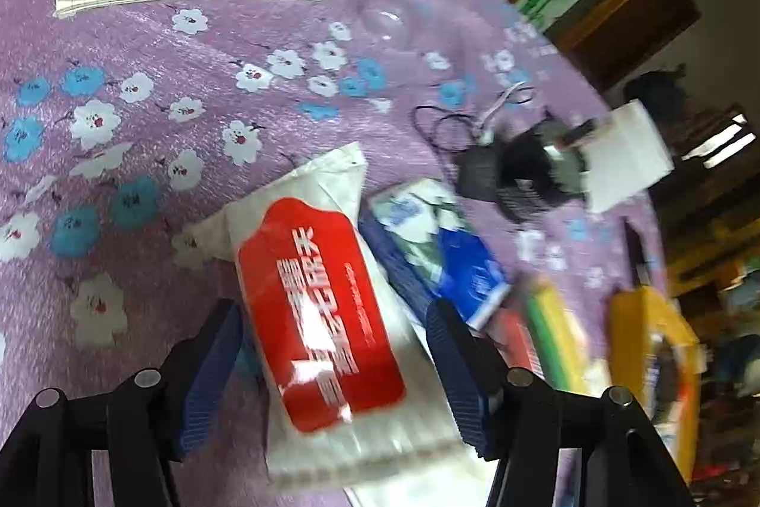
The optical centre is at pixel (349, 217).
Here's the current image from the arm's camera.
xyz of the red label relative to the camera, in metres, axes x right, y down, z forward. (-0.008, 0.024, 0.113)
